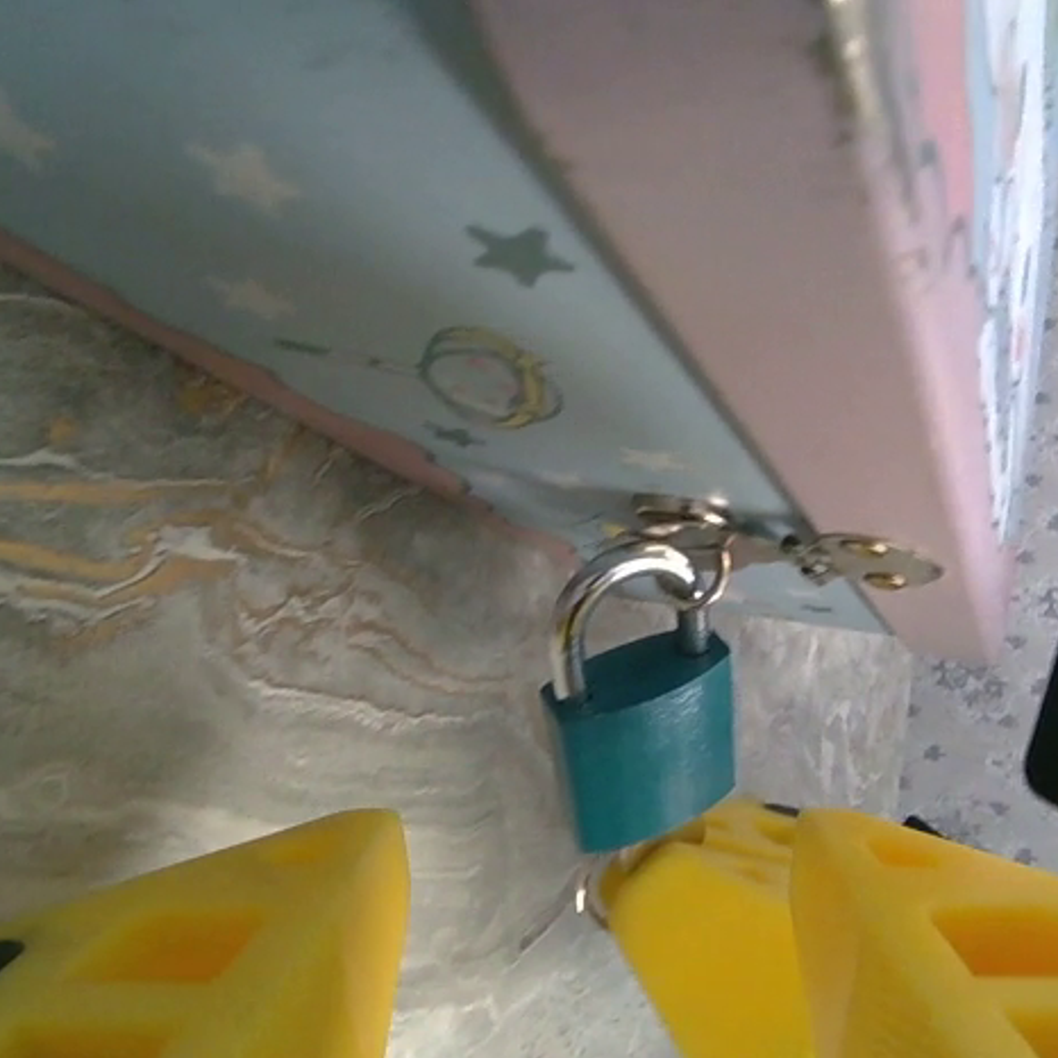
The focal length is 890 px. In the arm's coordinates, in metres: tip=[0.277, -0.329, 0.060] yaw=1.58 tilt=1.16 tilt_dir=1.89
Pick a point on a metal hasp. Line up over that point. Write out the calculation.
Metal hasp: pixel (757, 539)
Spot straight below the gripper: (266, 771)
Offset right in the image ≈ 0.034 m
Offset up in the image ≈ 0.028 m
Image right, in the arm's axes = (cos(yaw), sin(yaw)) = (cos(1.58), sin(1.58)) = (-0.009, 1.000)
Image up, in the arm's axes = (-sin(yaw), cos(yaw)) = (-1.000, -0.009)
Move = offset right · image right + offset up · image up = 0.034 · (-0.009, 1.000) + 0.028 · (-1.000, -0.009) = (-0.028, 0.034) m
New position = tip + move = (0.277, -0.329) + (-0.028, 0.034) = (0.249, -0.295) m
Length of the move = √((-0.028)² + 0.034²) = 0.044 m
Lined up to begin with (within 0.02 m)? 0.044 ≥ 0.02, so no
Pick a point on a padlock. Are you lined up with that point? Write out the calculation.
Padlock: pixel (643, 739)
Spot straight below the gripper: (266, 771)
Offset right in the image ≈ 0.014 m
Offset up in the image ≈ 0.008 m
Image right, in the arm's axes = (cos(yaw), sin(yaw)) = (cos(1.58), sin(1.58)) = (-0.009, 1.000)
Image up, in the arm's axes = (-sin(yaw), cos(yaw)) = (-1.000, -0.009)
Move = offset right · image right + offset up · image up = 0.014 · (-0.009, 1.000) + 0.008 · (-1.000, -0.009) = (-0.008, 0.014) m
New position = tip + move = (0.277, -0.329) + (-0.008, 0.014) = (0.269, -0.315) m
Length of the move = √((-0.008)² + 0.014²) = 0.016 m
Lined up (within 0.02 m)? 0.016 < 0.02, so yes
